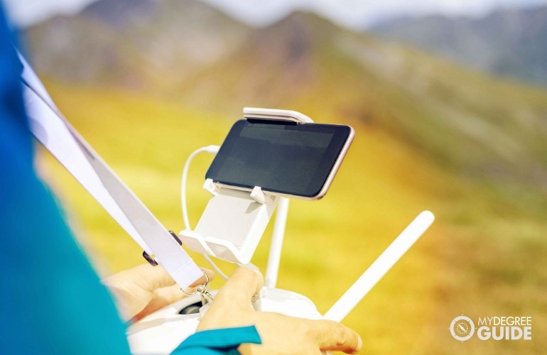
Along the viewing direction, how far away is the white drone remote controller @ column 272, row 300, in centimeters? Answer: 77.8 cm
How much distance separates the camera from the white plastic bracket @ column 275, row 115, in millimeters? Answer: 808 mm
